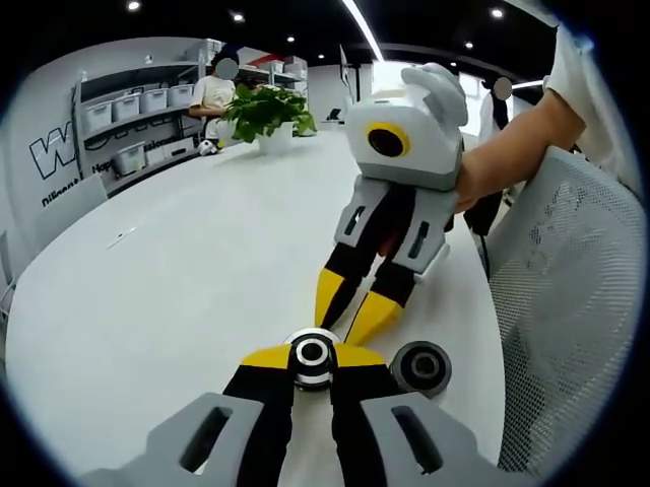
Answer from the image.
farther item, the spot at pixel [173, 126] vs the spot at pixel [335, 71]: the spot at pixel [335, 71]
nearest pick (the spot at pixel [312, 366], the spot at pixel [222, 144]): the spot at pixel [312, 366]
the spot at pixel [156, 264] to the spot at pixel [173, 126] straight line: 2.792 m
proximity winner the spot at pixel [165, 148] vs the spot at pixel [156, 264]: the spot at pixel [156, 264]
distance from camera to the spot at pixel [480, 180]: 0.160 m
